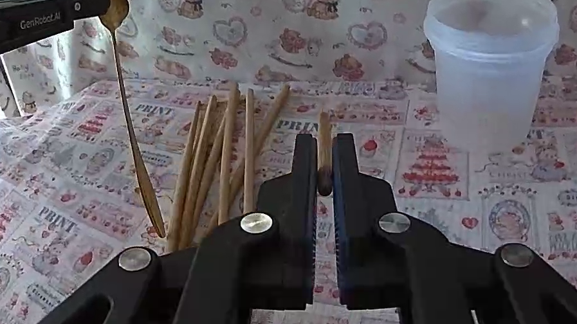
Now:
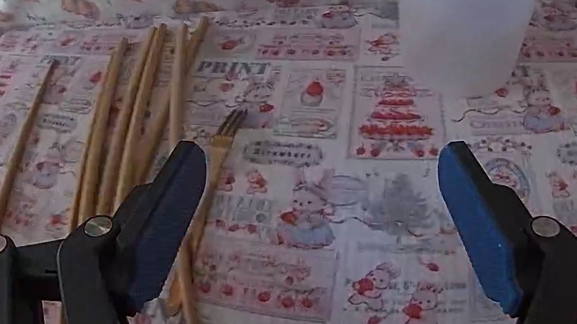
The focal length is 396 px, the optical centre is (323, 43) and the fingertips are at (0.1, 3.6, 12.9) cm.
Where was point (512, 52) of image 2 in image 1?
[526, 119]
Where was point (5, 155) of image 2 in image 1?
[103, 179]
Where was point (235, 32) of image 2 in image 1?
[308, 99]
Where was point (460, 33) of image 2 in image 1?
[481, 103]
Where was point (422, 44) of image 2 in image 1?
[453, 112]
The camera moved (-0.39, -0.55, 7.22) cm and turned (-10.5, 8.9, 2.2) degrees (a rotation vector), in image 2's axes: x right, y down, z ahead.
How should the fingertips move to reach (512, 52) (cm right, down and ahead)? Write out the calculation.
In image 1: (526, 119)
Lens distortion: too large to triangulate
Depth ≈ 21.2 cm
Right of the camera ≈ 11.1 cm
Down from the camera ≈ 0.5 cm
From the fingertips = (right, down, depth) − fingertips = (11.1, 0.5, 21.2) − (0.1, 3.6, 12.9) = (11.0, -3.1, 8.3) cm
Is that point where the fingertips would close? no
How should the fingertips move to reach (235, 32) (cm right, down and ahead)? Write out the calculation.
In image 1: (308, 99)
Lens distortion: too large to triangulate
Depth ≈ 30.2 cm
Right of the camera = (x − centre x) × depth ÷ focal length = (235 − 323) × 30.2 ÷ 396 = -6.7 cm
Down from the camera = (y − centre y) × depth ÷ focal length = (32 − 43) × 30.2 ÷ 396 = -0.8 cm
From the fingertips = (right, down, depth) − fingertips = (-6.7, -0.8, 30.2) − (0.1, 3.6, 12.9) = (-6.8, -4.4, 17.3) cm
Is that point where the fingertips would close? no
